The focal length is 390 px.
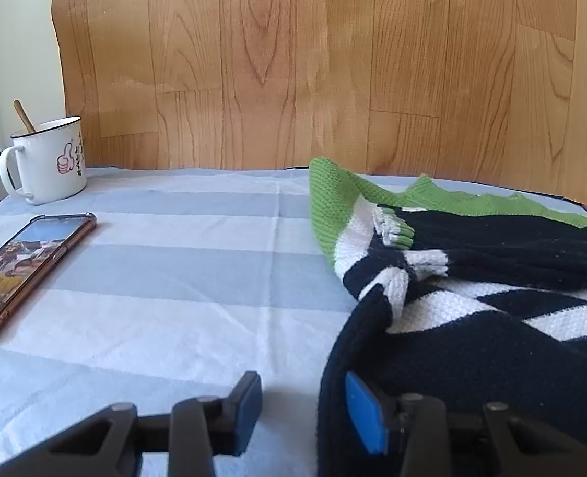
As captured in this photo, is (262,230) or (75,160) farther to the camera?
(75,160)

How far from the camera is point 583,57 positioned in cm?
36.1

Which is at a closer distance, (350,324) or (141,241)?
(350,324)

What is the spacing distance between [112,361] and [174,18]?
1.330ft

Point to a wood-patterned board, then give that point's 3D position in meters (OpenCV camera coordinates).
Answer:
[325,61], at (0.036, -0.208, 0.422)

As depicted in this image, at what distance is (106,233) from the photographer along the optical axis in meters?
0.300

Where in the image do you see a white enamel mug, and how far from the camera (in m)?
[48, 166], 0.363 m

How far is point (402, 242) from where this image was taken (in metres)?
0.225

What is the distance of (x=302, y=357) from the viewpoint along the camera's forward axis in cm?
17.9

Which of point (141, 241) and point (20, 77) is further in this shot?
point (20, 77)

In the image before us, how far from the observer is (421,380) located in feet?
0.491

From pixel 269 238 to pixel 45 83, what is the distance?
1.423ft

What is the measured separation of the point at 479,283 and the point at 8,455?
0.850ft

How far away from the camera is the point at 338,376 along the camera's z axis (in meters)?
0.147

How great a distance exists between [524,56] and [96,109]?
555mm

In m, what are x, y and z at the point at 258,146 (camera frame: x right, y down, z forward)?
(-0.043, -0.114, 0.469)

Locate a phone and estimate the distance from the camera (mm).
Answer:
(17,275), 226 mm

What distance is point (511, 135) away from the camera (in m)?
0.428

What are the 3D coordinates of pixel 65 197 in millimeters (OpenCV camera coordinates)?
(-260, -54, 390)

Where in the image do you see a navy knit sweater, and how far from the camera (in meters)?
[533, 349], 0.155 meters

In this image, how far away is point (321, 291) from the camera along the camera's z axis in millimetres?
228

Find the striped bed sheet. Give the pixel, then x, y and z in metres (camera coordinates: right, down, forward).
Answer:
(141,297), at (-0.092, 0.033, 0.221)
